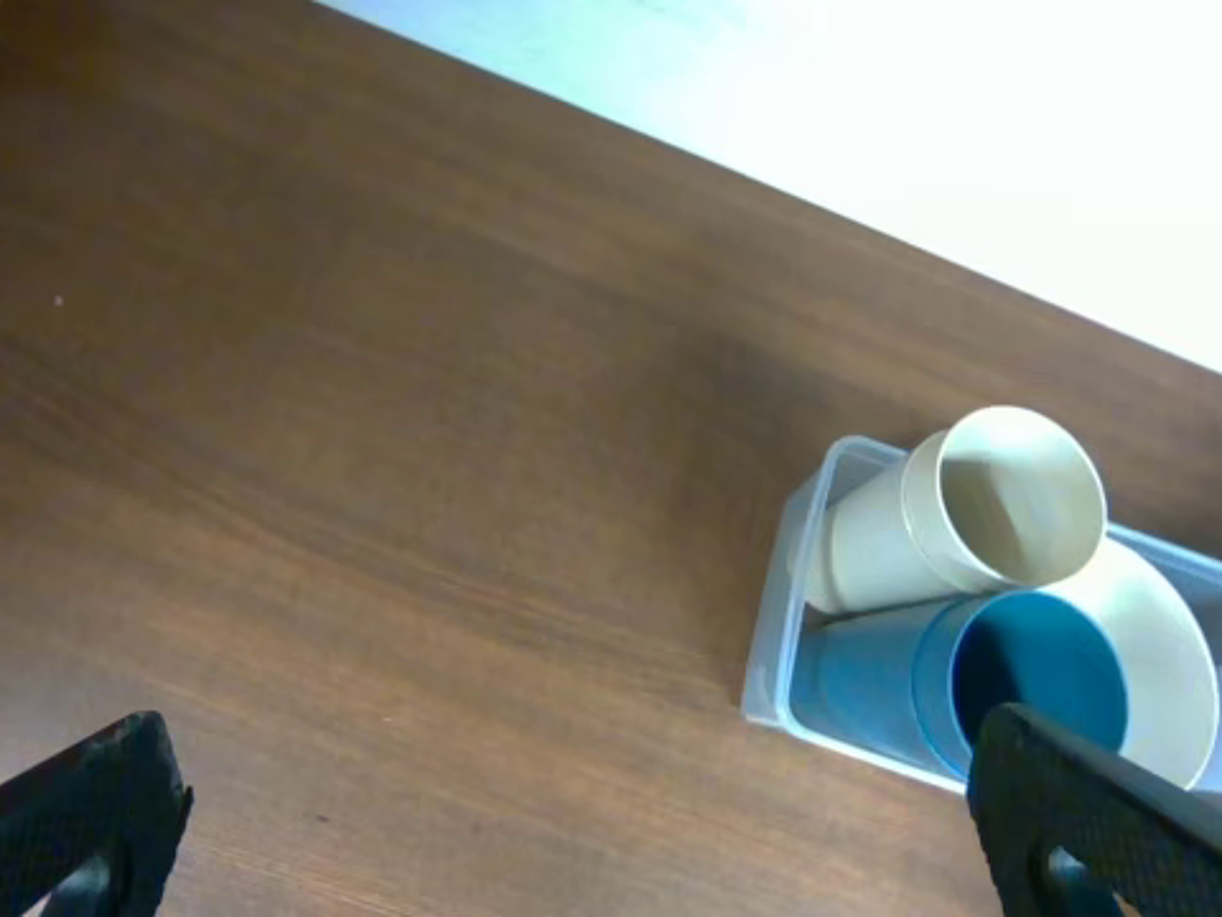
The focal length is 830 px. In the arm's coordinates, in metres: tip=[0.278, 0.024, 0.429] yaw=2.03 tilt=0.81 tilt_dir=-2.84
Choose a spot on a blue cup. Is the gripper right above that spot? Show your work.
Blue cup: at (907, 671)
Going straight down, the gripper lands at: (460, 754)
Error right in the picture ~ 0.202 m
Error up in the picture ~ 0.039 m
Picture right, in the arm's axes = (cos(yaw), sin(yaw)) = (cos(2.03), sin(2.03)) = (-0.443, 0.896)
Picture up, in the arm's axes = (-sin(yaw), cos(yaw)) = (-0.896, -0.443)
Move = error right * picture right + error up * picture up = 0.202 * (-0.443, 0.896) + 0.039 * (-0.896, -0.443) = (-0.124, 0.164) m
Goal = tip + move = (0.278, 0.024) + (-0.124, 0.164) = (0.154, 0.188) m
Length of the move = sqrt((-0.124)**2 + 0.164**2) = 0.206 m
Lined up (within 0.02 m)? 0.206 >= 0.02, so no
